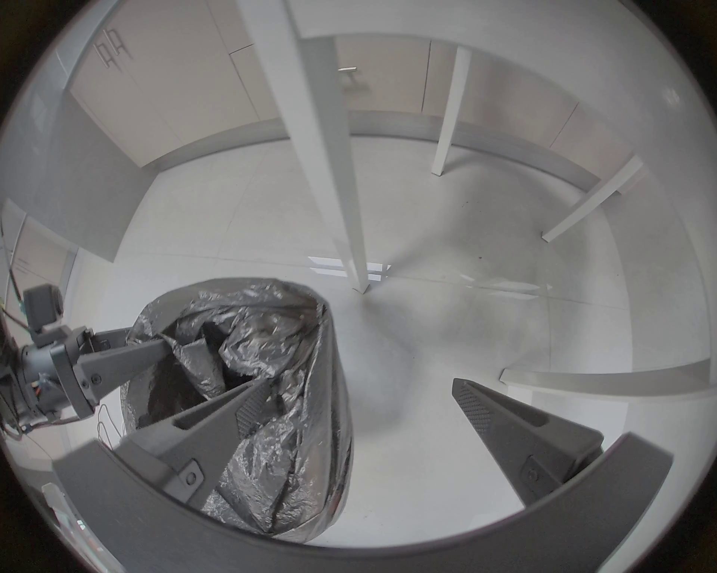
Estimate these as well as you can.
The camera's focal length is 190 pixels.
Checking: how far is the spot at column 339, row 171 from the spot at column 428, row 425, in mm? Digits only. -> 392
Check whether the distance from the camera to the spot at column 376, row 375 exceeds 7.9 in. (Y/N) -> Y
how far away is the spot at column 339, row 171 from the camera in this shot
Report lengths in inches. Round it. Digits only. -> 4
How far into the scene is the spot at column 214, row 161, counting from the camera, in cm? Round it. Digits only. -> 56
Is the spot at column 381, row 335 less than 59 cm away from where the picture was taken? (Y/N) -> Y
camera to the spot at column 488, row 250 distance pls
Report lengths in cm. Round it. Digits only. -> 37
